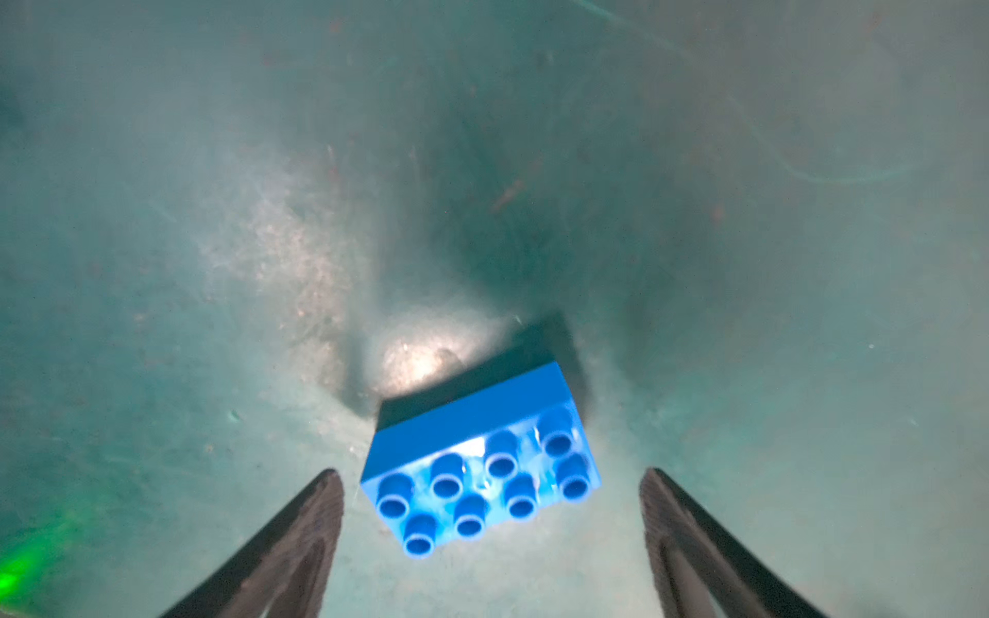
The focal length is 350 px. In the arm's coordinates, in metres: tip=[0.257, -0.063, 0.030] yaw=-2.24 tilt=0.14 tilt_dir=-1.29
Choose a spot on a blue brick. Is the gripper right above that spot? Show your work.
Blue brick: at (465, 468)
Spot straight below the gripper: (491, 494)
Offset right in the picture ≈ -0.007 m
Offset up in the picture ≈ 0.009 m
Picture right, in the arm's axes = (cos(yaw), sin(yaw)) = (cos(-2.24), sin(-2.24)) = (-0.620, -0.784)
Picture up, in the arm's axes = (-sin(yaw), cos(yaw)) = (0.784, -0.620)
Move = offset right * picture right + offset up * picture up = -0.007 * (-0.620, -0.784) + 0.009 * (0.784, -0.620) = (0.011, 0.000) m
New position = tip + move = (0.257, -0.063) + (0.011, 0.000) = (0.268, -0.063) m
Length of the move = sqrt(0.011^2 + 0.000^2) = 0.011 m
Lined up (within 0.02 m)? 0.011 < 0.02, so yes
